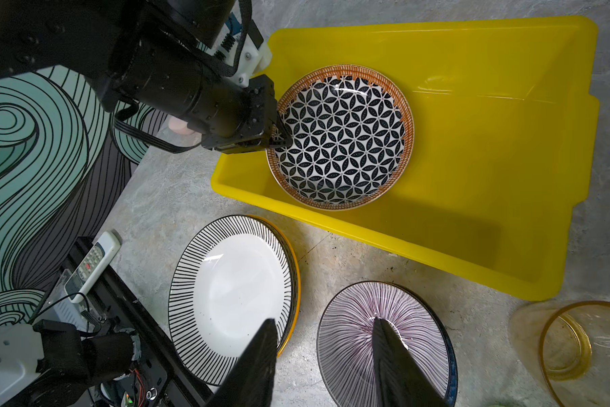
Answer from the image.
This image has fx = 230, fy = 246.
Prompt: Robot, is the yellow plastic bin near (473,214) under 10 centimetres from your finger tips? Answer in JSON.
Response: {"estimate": false}

